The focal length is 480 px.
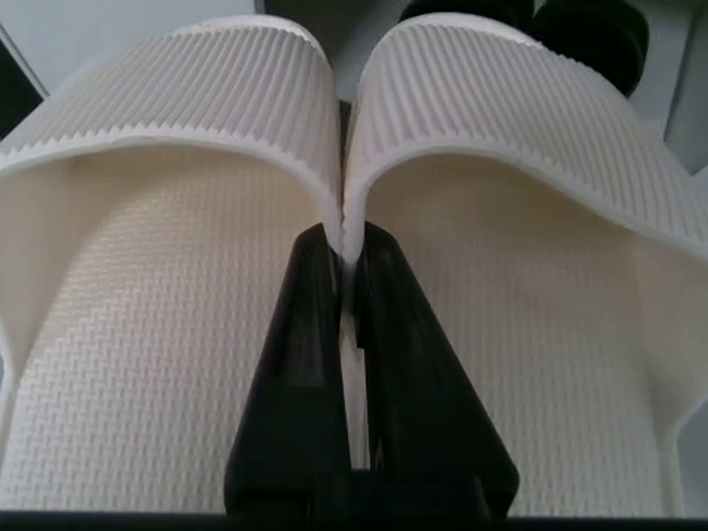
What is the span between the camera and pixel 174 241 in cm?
19.9

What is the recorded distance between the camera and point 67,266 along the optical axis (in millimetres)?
195

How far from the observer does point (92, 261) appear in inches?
7.81

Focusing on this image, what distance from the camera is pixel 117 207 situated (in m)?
0.20

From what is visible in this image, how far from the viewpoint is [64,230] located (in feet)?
0.63
